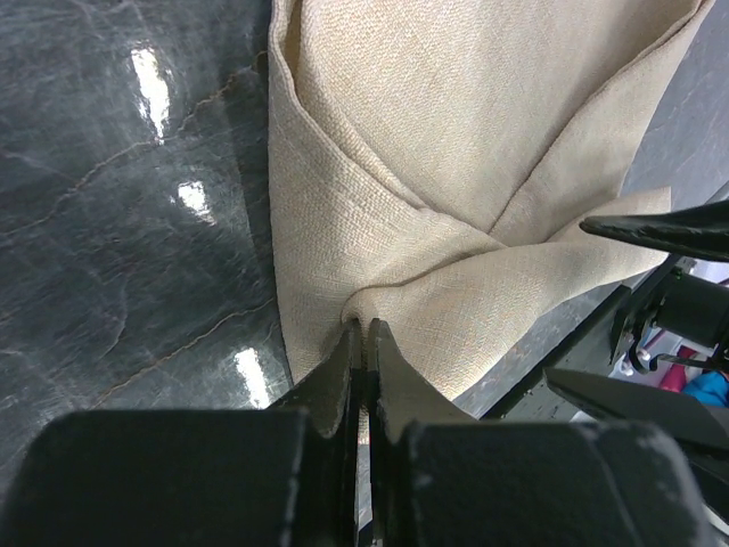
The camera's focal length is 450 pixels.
Operator: Which one is closer up, the point at column 332, row 84 or the point at column 522, row 313?
Robot: point at column 332, row 84
Operator: Is the point at column 164, row 352 less than 5.3 centimetres from the camera?
Robot: Nope
Operator: I want to know how far the point at column 445, row 381 is from the point at column 164, row 352. In centimeters, please. Round it. Digits only.
Robot: 10
Operator: How far into the scene is the point at column 605, row 305, counting from the camera (centimeters)? Round it. Digits only.
Robot: 38
Operator: Now find how far the point at column 92, row 313 is from the point at column 332, row 84. In centimeters, please. Round it. Digits only.
Robot: 8
Operator: Which has the lower depth value, the point at column 8, row 348 or the point at column 445, row 381?
Robot: point at column 8, row 348
